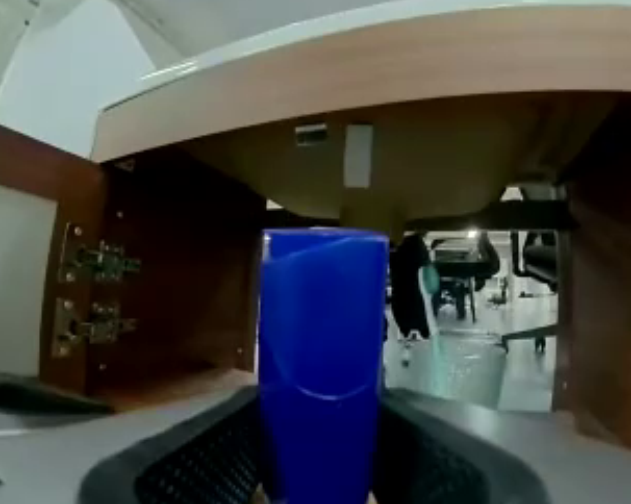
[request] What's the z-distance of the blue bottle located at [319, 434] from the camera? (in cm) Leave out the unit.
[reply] 9.0
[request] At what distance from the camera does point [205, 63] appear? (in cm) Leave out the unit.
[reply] 24.8
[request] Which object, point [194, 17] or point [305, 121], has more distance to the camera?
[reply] point [194, 17]
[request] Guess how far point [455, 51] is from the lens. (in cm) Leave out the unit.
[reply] 15.9
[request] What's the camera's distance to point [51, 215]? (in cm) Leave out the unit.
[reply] 26.2
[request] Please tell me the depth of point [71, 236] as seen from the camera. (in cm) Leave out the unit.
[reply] 28.2
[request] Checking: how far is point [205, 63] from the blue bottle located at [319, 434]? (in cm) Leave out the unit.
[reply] 29.3
